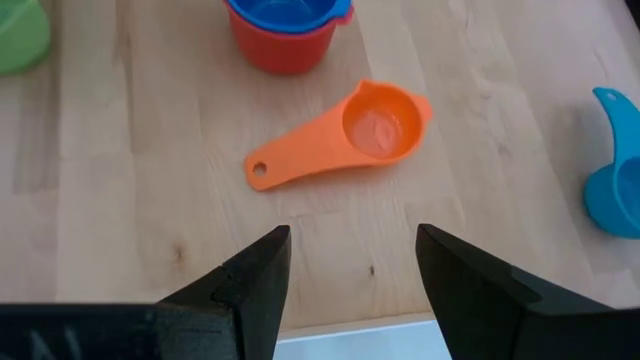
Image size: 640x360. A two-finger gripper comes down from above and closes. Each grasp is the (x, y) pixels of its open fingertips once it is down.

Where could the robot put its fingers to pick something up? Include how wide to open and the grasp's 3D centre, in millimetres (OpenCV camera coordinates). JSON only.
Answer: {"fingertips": [[325, 101], [343, 190]], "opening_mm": 72, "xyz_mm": [9, -27, 240]}

